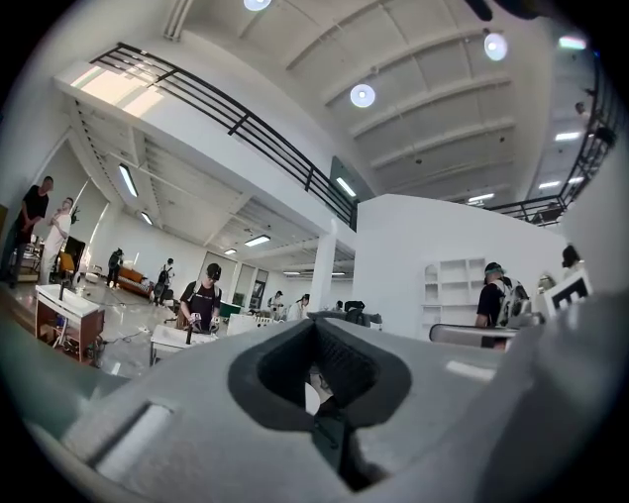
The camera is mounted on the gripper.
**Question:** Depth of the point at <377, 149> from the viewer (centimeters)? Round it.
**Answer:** Close to 439 cm.

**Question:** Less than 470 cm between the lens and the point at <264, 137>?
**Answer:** yes

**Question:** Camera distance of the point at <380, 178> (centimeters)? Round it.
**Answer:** It's 550 cm away.

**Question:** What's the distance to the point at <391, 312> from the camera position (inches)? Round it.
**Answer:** Somewhere near 90 in.

